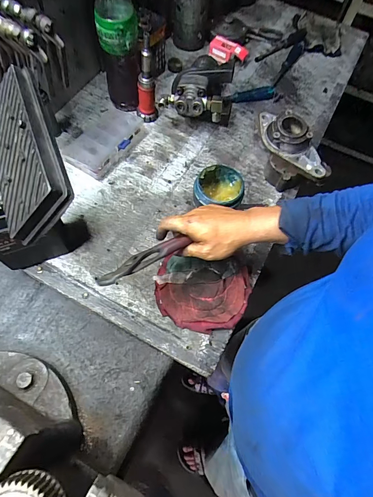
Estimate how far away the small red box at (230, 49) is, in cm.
83.2
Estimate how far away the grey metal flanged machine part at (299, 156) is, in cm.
65.2
